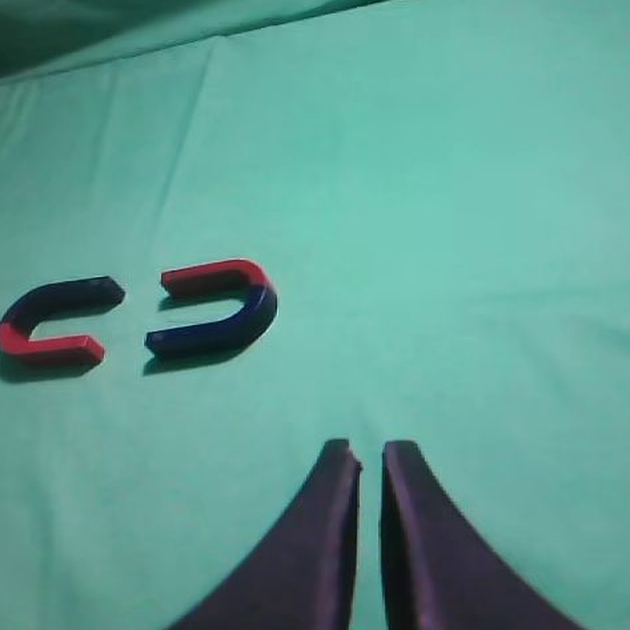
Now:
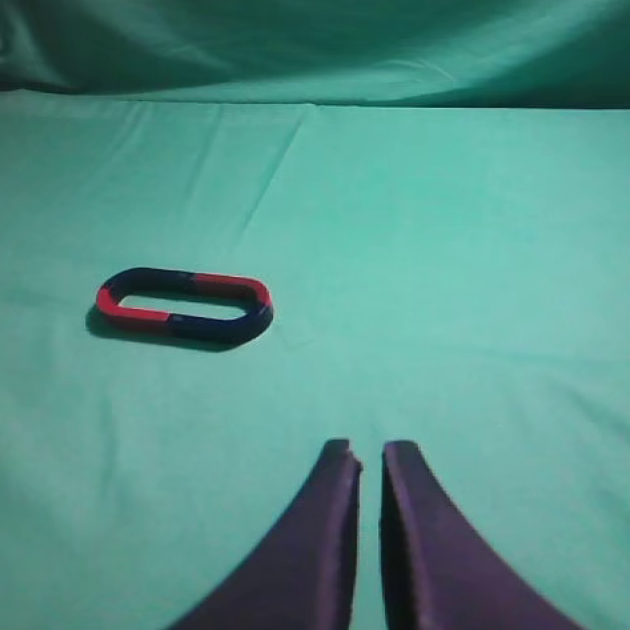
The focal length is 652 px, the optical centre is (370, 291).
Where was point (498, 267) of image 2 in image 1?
[481, 184]
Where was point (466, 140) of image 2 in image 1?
[410, 35]
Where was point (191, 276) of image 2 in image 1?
[104, 281]
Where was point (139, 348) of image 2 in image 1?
[60, 388]
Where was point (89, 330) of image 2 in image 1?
[1, 377]
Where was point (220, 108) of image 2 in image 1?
[114, 67]
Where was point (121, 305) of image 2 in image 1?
[32, 338]
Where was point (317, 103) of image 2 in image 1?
[225, 33]
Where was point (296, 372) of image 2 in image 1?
[256, 377]
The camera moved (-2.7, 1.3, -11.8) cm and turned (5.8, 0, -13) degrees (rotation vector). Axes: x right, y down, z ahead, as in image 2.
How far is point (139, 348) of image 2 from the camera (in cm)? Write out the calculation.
Same point in image 1: (60, 388)
Lens distortion: small
Without the rotation = (60, 388) rotated by (-5.8, 0, 13) degrees = (34, 382)
Parallax in x = 34 − 139 = -105 px
Pixels from centre = 34 − 370 = -336 px
Depth = (focal length × move right − pixels from centre × move ahead) ÷ parallax = (652 × (-2.7) − (-336) × (-11.8)) ÷ (-105) = (-1760.4 − 3964.8) ÷ (-105) = -5725.2 ÷ (-105) = 54.5 cm
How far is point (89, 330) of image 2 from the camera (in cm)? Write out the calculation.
Same point in image 1: (1, 377)
Lens distortion: small
Without the rotation = (1, 377) rotated by (-5.8, 0, 13) degrees = (-21, 358)
Parallax in x = -21 − 89 = -110 px
Pixels from centre = -21 − 370 = -391 px
Depth = (focal length × move right − pixels from centre × move ahead) ÷ parallax = (652 × (-2.7) − (-391) × (-11.8)) ÷ (-110) = (-1760.4 − 4613.8) ÷ (-110) = -6374.2 ÷ (-110) = 57.9 cm
